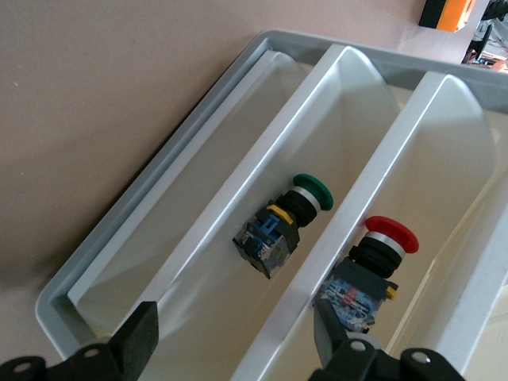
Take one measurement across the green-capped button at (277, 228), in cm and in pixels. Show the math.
Actual size ≈ 7.8 cm
Opposite edges: (249, 262), (318, 179)
Size in pixels = √((318 - 249)² + (262 - 179)²) = 108 px
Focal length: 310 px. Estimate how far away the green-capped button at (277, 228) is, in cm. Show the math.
Depth = focal length × actual size / size in pixels = 310 × 7.8 / 108 = 22.4 cm
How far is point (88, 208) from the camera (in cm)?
21.9
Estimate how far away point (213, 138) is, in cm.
24.0
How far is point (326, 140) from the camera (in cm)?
24.3
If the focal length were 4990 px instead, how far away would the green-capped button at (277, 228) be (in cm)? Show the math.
Depth = focal length × actual size / size in pixels = 4990 × 7.8 / 108 = 360.4 cm
